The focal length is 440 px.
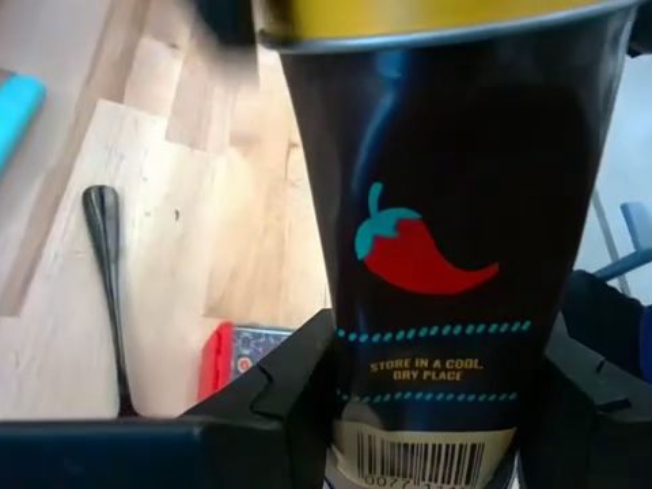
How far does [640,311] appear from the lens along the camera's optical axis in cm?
74.1

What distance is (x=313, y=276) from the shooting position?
1.031ft

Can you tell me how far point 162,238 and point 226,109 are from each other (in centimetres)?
12.4

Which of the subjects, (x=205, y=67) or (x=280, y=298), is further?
(x=205, y=67)

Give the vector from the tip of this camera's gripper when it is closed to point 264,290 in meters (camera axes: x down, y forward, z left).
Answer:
(0.010, 0.187, 0.061)

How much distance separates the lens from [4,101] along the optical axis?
0.274 metres

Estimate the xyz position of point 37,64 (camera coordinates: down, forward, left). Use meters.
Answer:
(-0.117, 0.306, 0.186)

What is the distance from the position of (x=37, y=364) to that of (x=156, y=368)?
0.177 ft

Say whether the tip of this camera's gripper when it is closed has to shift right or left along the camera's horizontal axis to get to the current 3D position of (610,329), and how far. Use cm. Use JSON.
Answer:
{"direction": "right", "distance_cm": 45.7}

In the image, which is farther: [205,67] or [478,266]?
[205,67]

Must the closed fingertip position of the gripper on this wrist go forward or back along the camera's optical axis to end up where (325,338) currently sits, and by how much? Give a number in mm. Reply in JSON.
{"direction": "back", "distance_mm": 21}

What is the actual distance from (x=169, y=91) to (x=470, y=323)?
0.331 m

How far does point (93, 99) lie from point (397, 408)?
315 mm

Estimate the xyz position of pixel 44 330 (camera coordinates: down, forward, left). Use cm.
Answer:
(4.4, 23.8, 14.3)

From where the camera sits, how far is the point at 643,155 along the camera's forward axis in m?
2.633

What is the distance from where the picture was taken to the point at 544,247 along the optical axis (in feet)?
0.190

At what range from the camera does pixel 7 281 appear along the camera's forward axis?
0.794 feet

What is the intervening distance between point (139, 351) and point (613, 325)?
29.27 inches

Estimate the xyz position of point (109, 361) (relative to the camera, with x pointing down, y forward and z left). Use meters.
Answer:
(0.062, 0.242, 0.113)

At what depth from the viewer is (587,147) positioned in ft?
0.171

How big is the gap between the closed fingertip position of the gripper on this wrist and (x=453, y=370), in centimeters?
3.9

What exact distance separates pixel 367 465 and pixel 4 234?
25.1 cm

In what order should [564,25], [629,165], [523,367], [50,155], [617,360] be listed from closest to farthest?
[564,25]
[523,367]
[50,155]
[617,360]
[629,165]

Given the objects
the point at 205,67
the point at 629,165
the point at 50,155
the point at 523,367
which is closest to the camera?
the point at 523,367

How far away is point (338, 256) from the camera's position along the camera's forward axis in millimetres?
64

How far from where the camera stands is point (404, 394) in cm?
7.2

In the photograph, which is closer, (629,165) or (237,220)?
(237,220)
